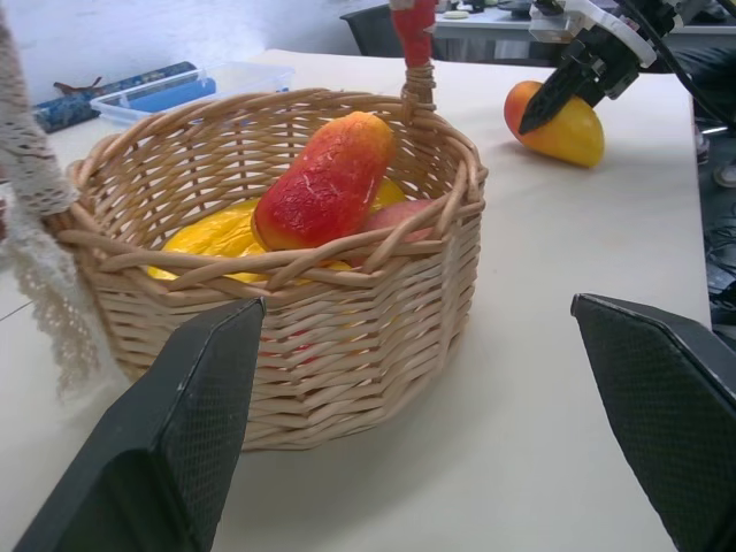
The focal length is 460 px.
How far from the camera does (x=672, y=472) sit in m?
0.069

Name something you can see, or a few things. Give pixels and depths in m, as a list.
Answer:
- basket [344,345]: 0.165 m

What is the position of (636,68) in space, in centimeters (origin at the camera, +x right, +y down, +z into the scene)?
(22.7, -17.8, 37.9)

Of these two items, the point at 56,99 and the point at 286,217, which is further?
the point at 56,99

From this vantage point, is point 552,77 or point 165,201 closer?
point 165,201

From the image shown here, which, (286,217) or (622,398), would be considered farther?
(286,217)

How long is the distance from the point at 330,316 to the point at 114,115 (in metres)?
0.608

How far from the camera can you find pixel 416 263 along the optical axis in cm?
16.1

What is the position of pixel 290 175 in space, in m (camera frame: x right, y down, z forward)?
(-0.038, -0.050, 0.223)

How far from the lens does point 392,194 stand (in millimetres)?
285

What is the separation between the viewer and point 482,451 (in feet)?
0.634

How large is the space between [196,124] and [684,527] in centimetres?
28.8

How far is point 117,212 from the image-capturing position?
0.781ft

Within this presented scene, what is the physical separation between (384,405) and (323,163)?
118 millimetres

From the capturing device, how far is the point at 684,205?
35.9 centimetres

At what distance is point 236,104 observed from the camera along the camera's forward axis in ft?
0.918

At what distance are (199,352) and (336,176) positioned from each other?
0.541 feet

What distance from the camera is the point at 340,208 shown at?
8.54 inches
